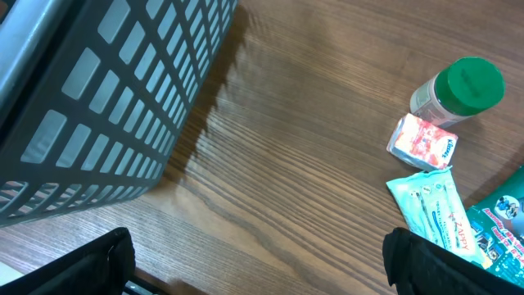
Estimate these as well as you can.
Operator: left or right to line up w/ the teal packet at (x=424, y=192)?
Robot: right
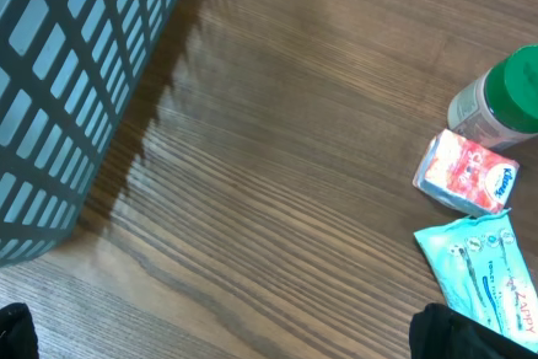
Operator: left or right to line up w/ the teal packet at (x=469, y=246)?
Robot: right
